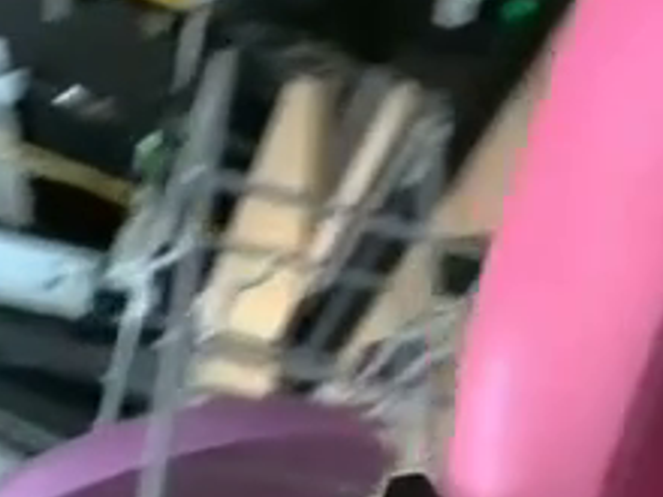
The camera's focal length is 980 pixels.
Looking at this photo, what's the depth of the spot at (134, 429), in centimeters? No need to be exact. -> 32 cm from the camera.
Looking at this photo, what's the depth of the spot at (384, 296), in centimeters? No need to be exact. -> 57 cm from the camera.
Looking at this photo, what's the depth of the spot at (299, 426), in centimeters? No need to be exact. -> 33 cm from the camera.
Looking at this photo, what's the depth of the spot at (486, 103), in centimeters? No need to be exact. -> 49 cm from the camera.
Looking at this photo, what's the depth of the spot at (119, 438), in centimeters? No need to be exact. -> 32 cm from the camera.
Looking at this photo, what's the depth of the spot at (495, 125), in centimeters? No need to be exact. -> 49 cm from the camera.
